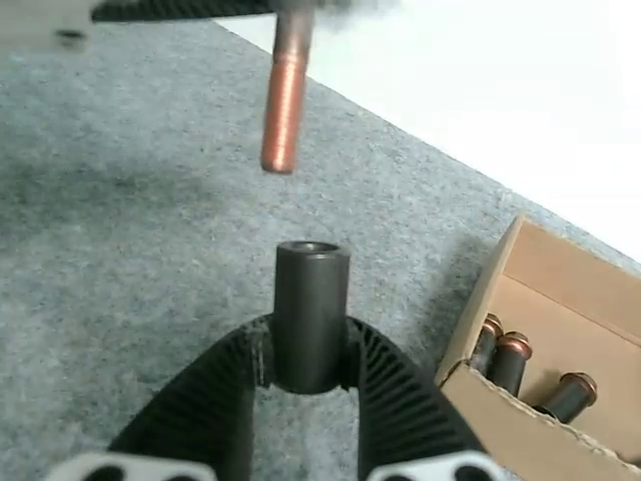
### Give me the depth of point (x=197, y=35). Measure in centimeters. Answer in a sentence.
Point (x=197, y=35) sits 53.6 centimeters from the camera.

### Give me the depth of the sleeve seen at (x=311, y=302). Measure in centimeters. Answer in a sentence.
The sleeve seen at (x=311, y=302) sits 9.9 centimeters from the camera.

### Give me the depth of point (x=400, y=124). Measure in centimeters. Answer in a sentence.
Point (x=400, y=124) sits 49.6 centimeters from the camera.

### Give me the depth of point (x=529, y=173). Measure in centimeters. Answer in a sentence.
Point (x=529, y=173) sits 44.0 centimeters from the camera.

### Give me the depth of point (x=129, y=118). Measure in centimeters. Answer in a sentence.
Point (x=129, y=118) sits 36.5 centimeters from the camera.

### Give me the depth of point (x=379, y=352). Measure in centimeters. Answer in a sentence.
Point (x=379, y=352) sits 10.3 centimeters from the camera.

